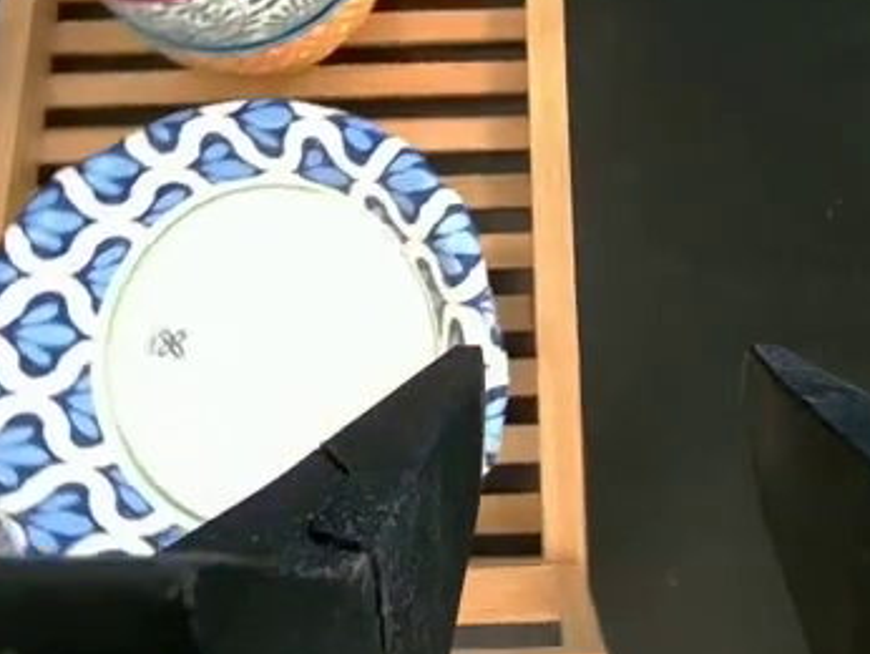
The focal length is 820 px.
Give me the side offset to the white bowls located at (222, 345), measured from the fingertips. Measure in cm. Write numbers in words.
fourteen centimetres to the left
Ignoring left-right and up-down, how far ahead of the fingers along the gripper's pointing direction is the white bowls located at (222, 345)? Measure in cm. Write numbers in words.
eighteen centimetres
